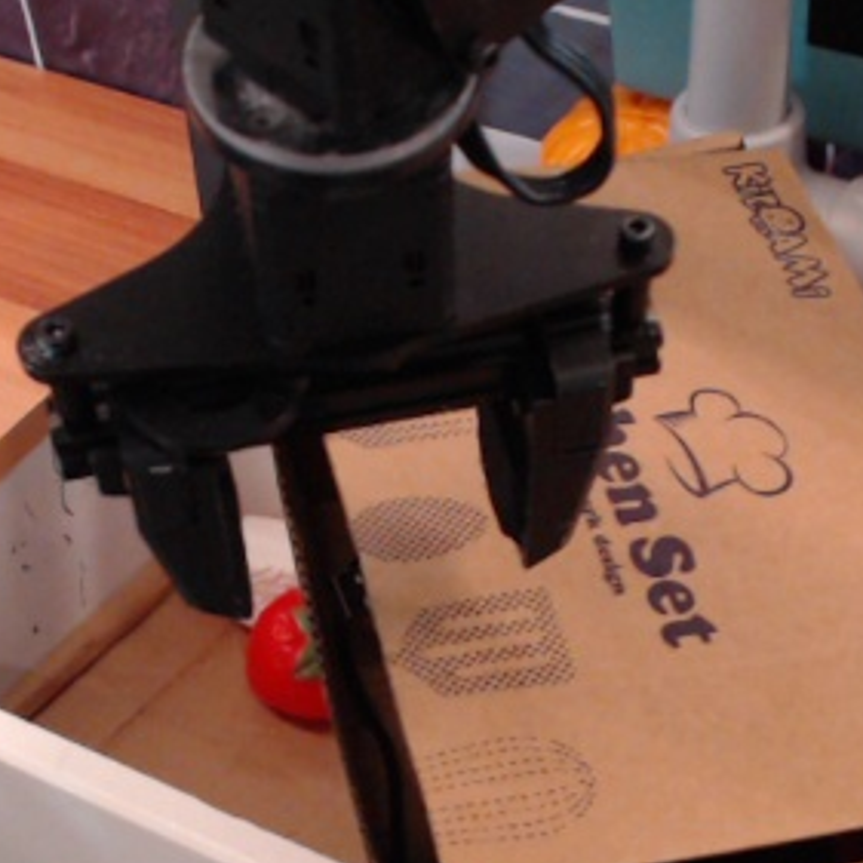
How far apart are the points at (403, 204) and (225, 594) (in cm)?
9.1
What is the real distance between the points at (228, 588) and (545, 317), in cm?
7.3
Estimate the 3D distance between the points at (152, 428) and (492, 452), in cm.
7.8
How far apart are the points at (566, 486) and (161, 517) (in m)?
0.070
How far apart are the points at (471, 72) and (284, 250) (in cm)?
3.6
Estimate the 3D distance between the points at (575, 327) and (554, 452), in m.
0.023
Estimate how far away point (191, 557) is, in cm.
31.5
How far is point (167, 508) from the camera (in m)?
0.301
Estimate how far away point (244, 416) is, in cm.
30.2
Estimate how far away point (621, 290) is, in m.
0.303
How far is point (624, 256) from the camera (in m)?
0.295
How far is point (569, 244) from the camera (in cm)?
29.6
